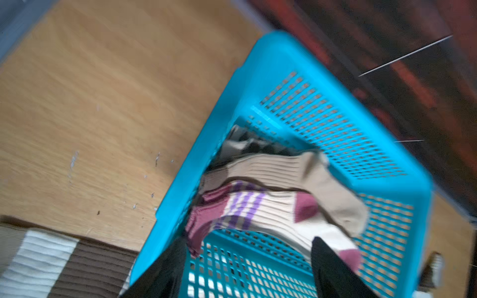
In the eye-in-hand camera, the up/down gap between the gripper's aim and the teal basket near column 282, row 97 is 4.2 cm up.
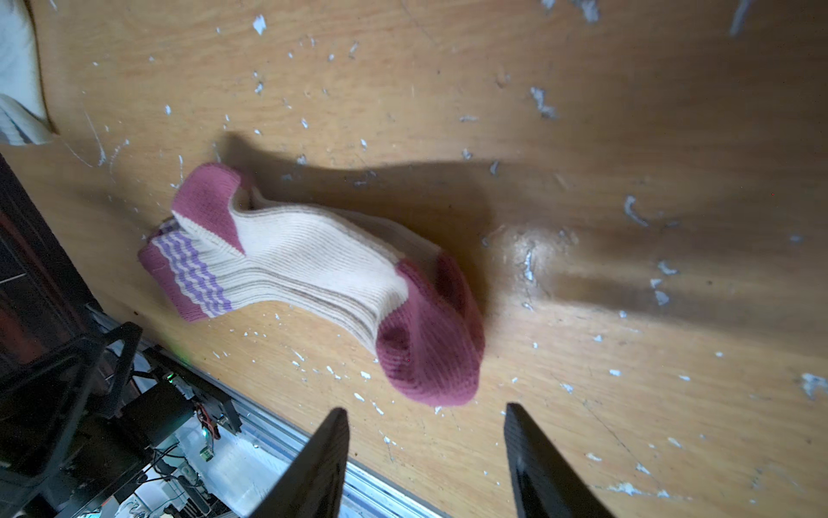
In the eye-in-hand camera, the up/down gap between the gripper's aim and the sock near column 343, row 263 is 2.4 cm up.
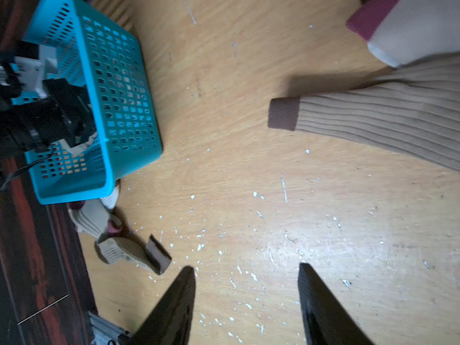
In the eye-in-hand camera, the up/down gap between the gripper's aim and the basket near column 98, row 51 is 8.5 cm up.
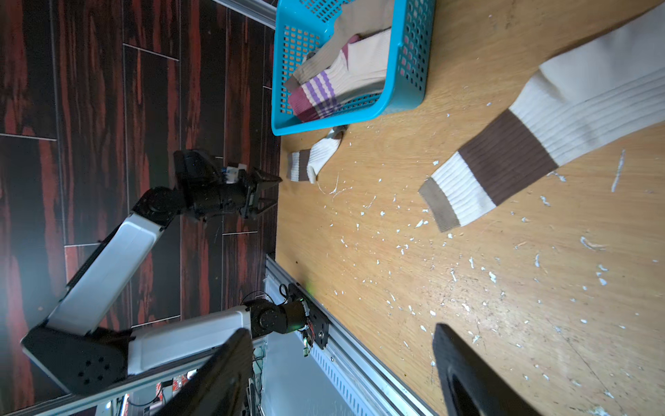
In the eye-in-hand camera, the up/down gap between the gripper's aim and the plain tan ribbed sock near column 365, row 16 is 17.3 cm up.
